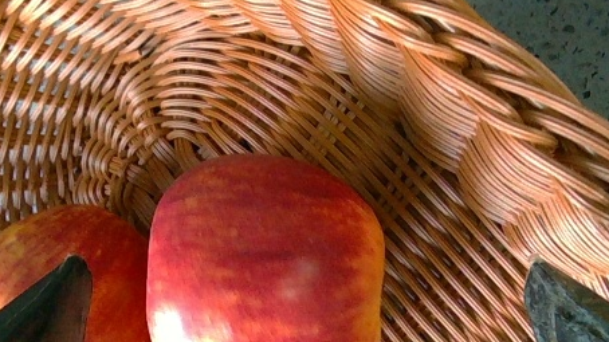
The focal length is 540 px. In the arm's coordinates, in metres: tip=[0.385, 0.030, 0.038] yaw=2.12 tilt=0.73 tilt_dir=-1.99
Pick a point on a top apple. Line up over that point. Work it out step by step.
Top apple: pixel (267, 283)
Where the gripper would land: (356, 256)
Error right in the picture ≈ -0.018 m
Error up in the picture ≈ -0.006 m
Picture right, in the arm's axes = (cos(yaw), sin(yaw)) = (cos(2.12), sin(2.12)) = (-0.522, 0.853)
Picture up, in the arm's axes = (-sin(yaw), cos(yaw)) = (-0.853, -0.522)
Move = error right * picture right + error up * picture up = -0.018 * (-0.522, 0.853) + (-0.006) * (-0.853, -0.522) = (0.015, -0.012) m
Goal = tip + move = (0.385, 0.030) + (0.015, -0.012) = (0.400, 0.018) m
Length of the move = sqrt(0.015^2 + (-0.012)^2) = 0.019 m
Lined up before the move (within 0.02 m)? 0.019 < 0.02, so yes
